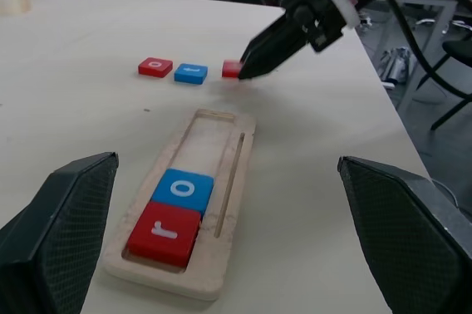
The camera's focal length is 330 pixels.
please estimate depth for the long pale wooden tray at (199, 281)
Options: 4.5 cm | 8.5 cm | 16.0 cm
16.0 cm
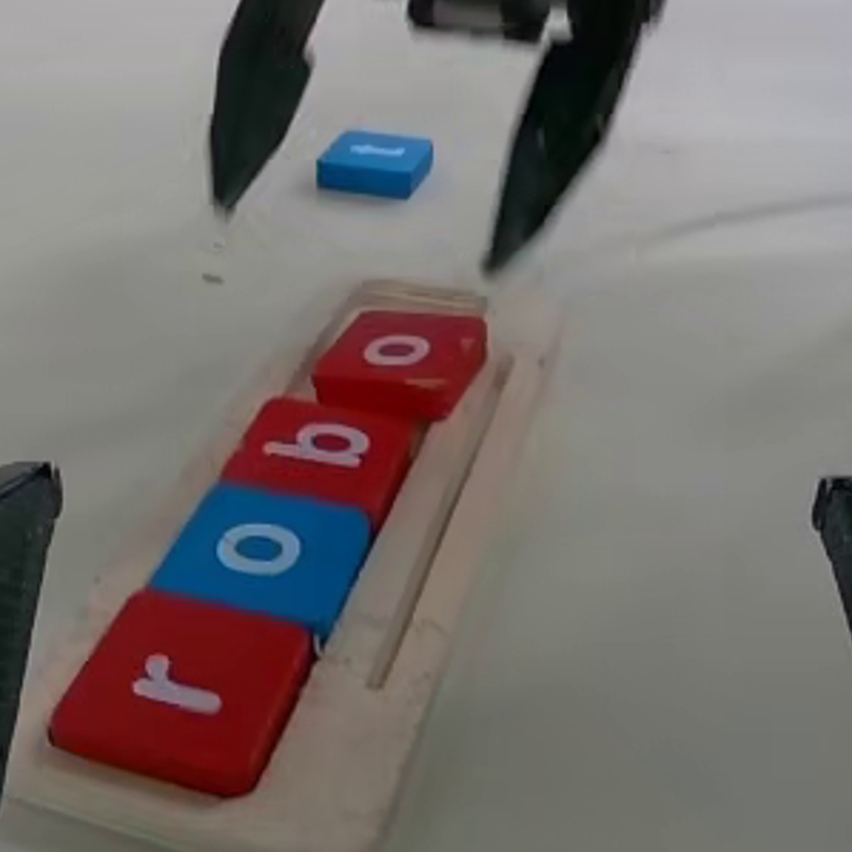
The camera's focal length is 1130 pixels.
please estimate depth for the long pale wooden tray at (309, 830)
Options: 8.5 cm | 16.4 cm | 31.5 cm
16.4 cm
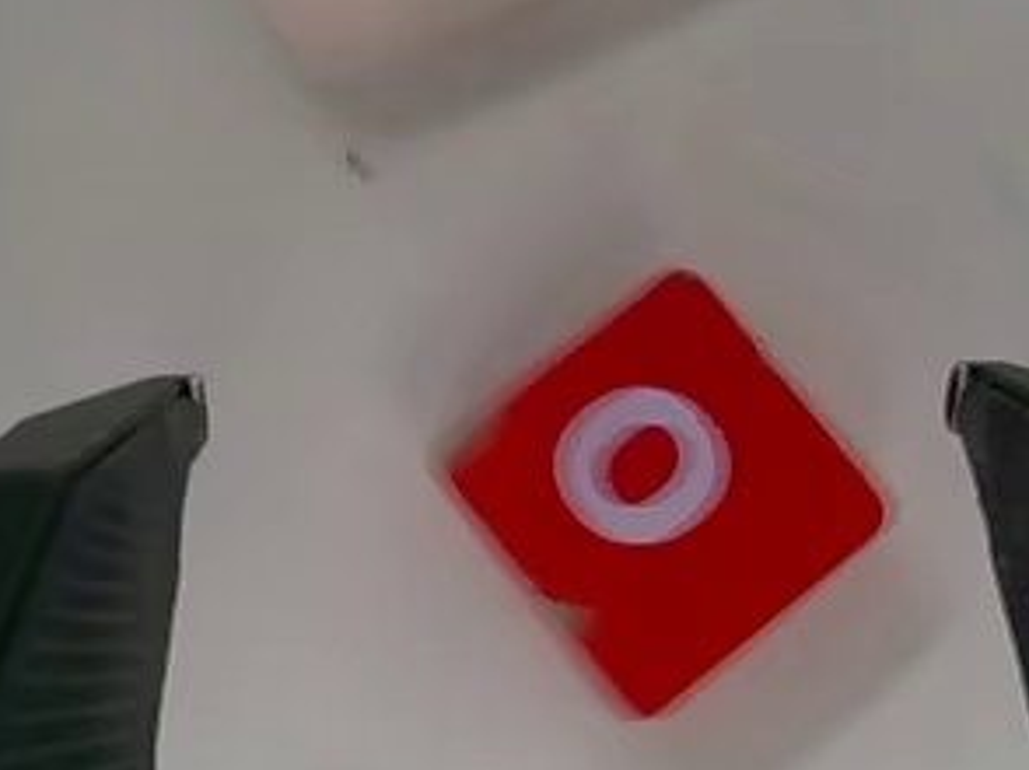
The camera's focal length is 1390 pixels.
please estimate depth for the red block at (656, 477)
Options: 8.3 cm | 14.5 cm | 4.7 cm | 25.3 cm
14.5 cm
